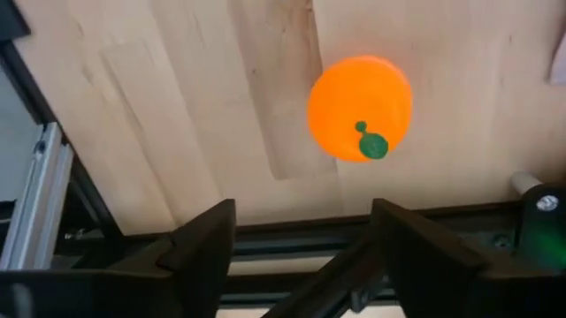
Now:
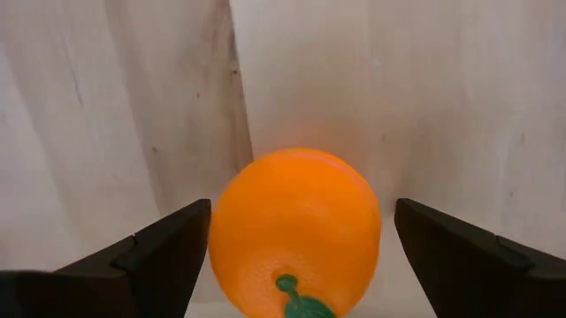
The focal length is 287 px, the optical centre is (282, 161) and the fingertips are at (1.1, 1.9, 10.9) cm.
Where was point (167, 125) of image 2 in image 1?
[263, 53]
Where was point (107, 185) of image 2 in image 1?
[221, 102]
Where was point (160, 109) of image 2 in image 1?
[257, 42]
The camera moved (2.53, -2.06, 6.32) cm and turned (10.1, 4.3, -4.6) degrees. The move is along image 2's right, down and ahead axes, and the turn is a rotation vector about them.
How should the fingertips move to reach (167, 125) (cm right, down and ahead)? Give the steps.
In image 1: (263, 53)
Lens distortion: small
Without the rotation = (263, 53) rotated by (-10.1, -4.3, 4.6) degrees = (249, 105)
Parallax in x = 249 - 167 = 82 px
Pixels from centre = 249 - 282 = -33 px
Depth = (focal length · move right - pixels from centre · move ahead) / parallax = (287 · 2.53 - (-33) · 6.32) / 82 = (726.11 - (-208.56)) / 82 = 934.67 / 82 = 11.4 cm
Right of the camera = (x - centre x) · depth / focal length = (167 - 282) · 11.4 / 287 = -4.6 cm
Down from the camera = (y - centre y) · depth / focal length = (125 - 161) · 11.4 / 287 = -1.4 cm
From the fingertips = (right, down, depth) - fingertips = (-4.6, -1.4, 11.4) - (1.1, 1.9, 10.9) = (-5.7, -3.3, 0.5) cm
Between the fingers? no
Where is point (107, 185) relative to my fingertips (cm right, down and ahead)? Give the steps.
In image 1: (221, 102)
Lens distortion: small
Without the rotation = (221, 102) rotated by (-10.1, -4.3, 4.6) degrees = (203, 147)
Parallax in x = 203 - 107 = 96 px
Pixels from centre = 203 - 282 = -79 px
Depth = (focal length · move right - pixels from centre · move ahead) / parallax = (287 · 2.53 - (-79) · 6.32) / 96 = (726.11 - (-499.28)) / 96 = 1225.39 / 96 = 12.8 cm
Right of the camera = (x - centre x) · depth / focal length = (107 - 282) · 12.8 / 287 = -7.8 cm
Down from the camera = (y - centre y) · depth / focal length = (185 - 161) · 12.8 / 287 = 1.1 cm
From the fingertips = (right, down, depth) - fingertips = (-7.8, 1.1, 12.8) - (1.1, 1.9, 10.9) = (-8.9, -0.8, 1.9) cm
Between the fingers? no
